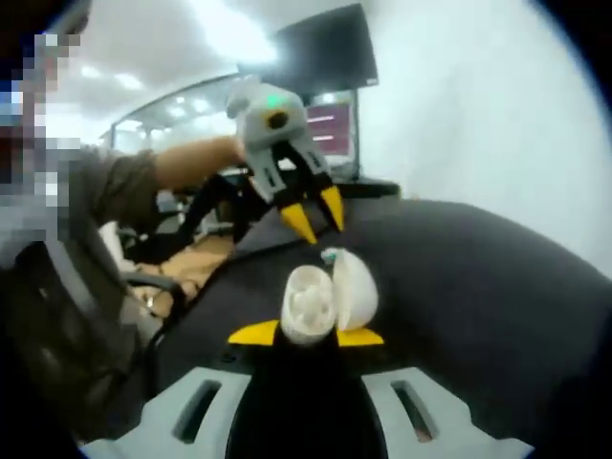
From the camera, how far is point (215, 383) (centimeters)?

around 5.2 centimeters

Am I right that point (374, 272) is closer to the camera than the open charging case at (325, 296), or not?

no

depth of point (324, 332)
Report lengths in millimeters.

around 90 millimeters

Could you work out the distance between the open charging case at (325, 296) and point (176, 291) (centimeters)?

around 47.5 centimeters

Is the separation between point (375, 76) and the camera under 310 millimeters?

no

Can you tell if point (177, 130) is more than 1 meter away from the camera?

yes

